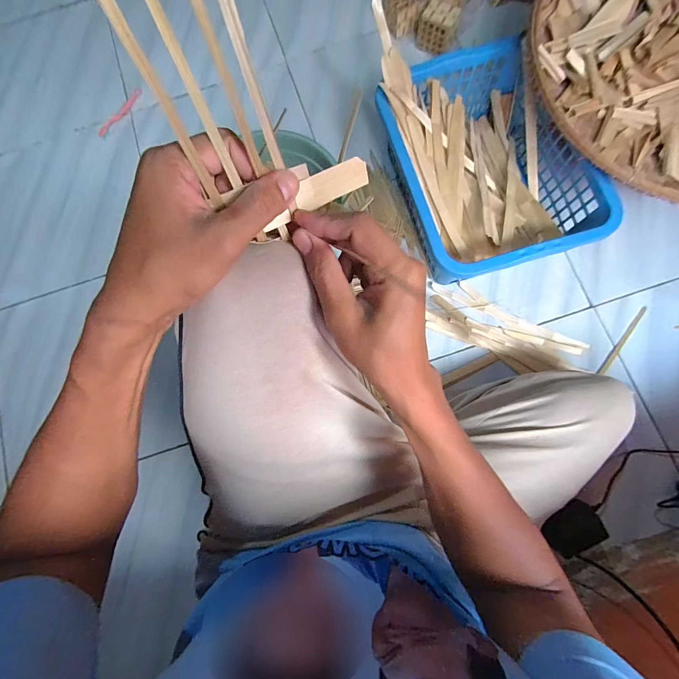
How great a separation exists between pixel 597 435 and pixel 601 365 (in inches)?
8.52

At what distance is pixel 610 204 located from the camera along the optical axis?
1.724 feet

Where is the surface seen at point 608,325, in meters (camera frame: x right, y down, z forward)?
(0.520, -0.027, 0.634)

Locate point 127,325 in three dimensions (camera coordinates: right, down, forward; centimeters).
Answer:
(-12.5, -0.8, 19.4)

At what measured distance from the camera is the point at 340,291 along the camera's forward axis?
0.220m

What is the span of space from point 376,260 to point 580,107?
63.7 centimetres

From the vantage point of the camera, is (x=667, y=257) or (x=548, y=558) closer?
(x=548, y=558)

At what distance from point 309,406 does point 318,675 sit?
0.576 ft

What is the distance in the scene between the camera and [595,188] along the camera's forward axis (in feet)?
1.802

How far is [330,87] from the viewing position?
0.758m

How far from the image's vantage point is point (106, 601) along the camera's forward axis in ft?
1.947

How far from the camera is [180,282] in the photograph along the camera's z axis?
0.613ft

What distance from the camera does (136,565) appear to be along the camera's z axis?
0.618 m

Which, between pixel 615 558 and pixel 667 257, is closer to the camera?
pixel 615 558

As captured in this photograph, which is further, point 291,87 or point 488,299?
point 291,87

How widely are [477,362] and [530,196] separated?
32.9 centimetres

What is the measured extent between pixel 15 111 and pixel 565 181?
1235 mm

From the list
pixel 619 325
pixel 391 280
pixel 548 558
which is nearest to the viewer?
pixel 391 280

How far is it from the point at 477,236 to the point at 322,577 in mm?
591

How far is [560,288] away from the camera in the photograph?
0.660 meters

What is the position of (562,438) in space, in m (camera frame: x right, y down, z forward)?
(0.324, 0.144, 0.477)

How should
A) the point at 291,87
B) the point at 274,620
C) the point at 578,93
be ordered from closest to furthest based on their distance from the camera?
the point at 274,620 < the point at 578,93 < the point at 291,87

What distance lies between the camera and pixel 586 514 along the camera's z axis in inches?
20.53
